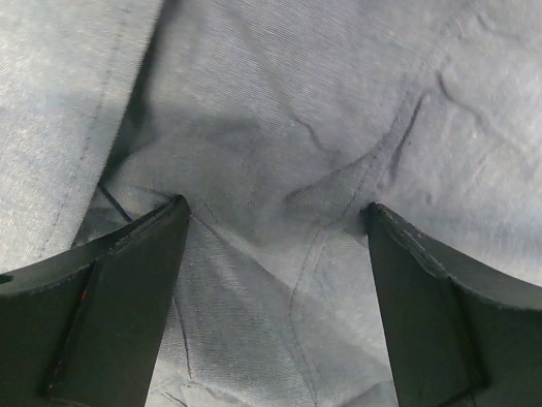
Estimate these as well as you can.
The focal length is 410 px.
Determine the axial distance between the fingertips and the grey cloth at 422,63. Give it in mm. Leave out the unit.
35
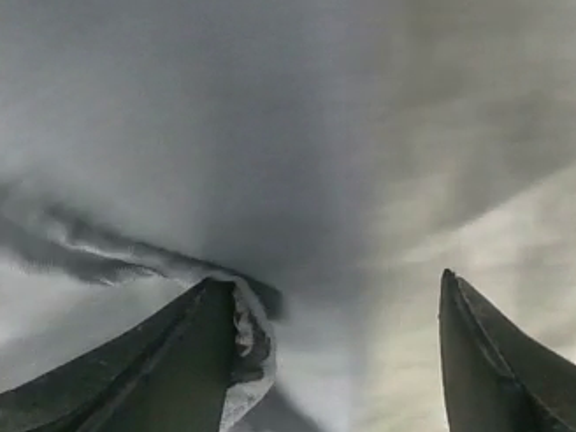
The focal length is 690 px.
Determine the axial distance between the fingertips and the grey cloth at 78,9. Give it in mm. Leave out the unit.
23
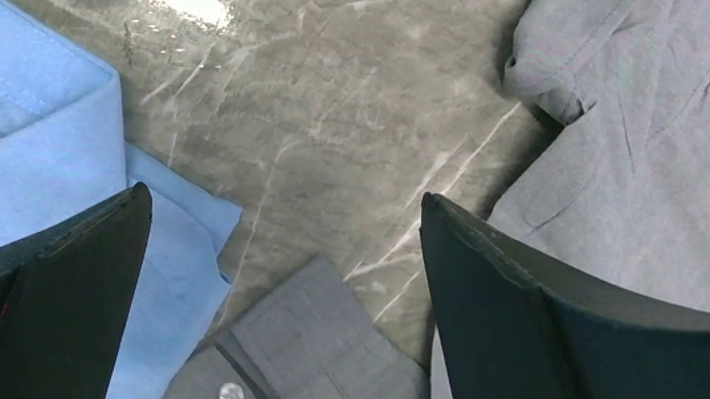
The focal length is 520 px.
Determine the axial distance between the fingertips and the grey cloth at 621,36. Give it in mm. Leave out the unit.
126
